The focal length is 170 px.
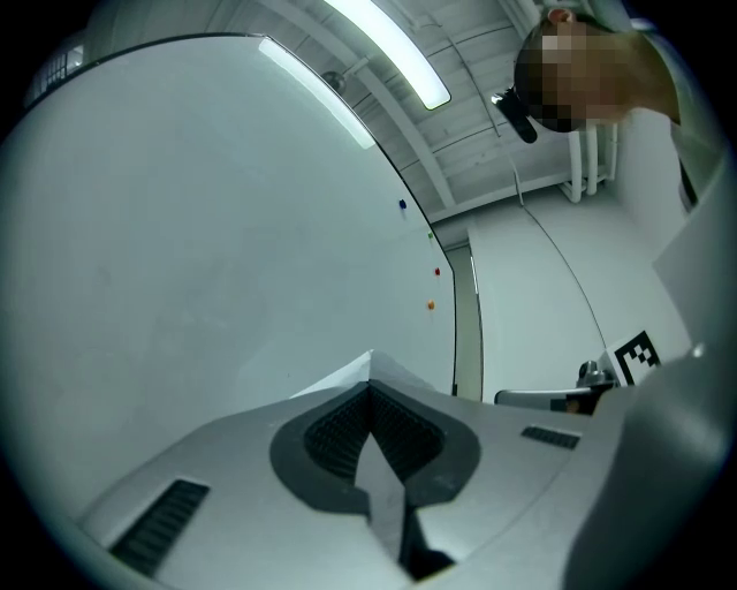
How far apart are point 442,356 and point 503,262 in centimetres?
118.1

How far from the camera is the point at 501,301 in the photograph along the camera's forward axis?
3.601ft

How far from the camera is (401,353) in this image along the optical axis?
0.33 metres

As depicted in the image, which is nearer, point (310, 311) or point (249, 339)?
point (249, 339)

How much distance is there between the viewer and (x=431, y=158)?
1214mm

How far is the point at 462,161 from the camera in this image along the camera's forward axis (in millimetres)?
1302

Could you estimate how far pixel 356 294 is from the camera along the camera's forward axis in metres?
0.26

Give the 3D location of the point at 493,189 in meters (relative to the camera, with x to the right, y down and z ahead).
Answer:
(1.300, -1.097, 1.421)

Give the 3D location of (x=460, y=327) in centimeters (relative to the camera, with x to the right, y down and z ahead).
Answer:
(78.4, 28.8, 138.1)

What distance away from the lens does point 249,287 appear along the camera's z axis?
0.470ft

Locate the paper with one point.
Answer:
(385, 497)

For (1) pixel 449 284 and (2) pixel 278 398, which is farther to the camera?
(1) pixel 449 284

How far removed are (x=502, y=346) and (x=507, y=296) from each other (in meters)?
0.37

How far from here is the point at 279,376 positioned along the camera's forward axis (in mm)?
147

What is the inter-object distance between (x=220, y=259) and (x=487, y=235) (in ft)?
6.16

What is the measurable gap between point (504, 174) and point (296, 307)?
84.25 inches

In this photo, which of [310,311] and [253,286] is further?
[310,311]

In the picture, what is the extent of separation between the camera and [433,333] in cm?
50.0
